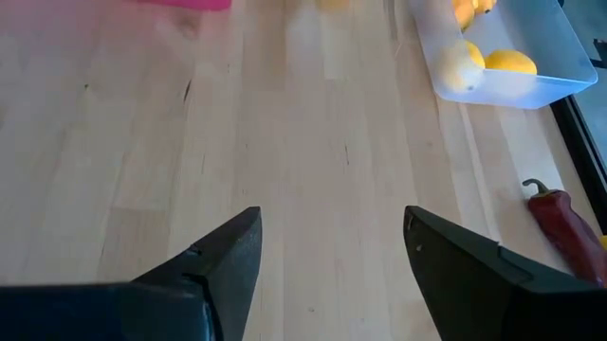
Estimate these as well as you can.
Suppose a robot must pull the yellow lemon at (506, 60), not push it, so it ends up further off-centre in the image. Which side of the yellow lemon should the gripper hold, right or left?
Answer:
Right
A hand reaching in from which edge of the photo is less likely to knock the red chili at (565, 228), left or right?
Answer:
Left
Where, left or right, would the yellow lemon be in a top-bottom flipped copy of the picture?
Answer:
Right
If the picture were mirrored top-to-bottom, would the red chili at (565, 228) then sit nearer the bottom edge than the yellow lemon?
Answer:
No
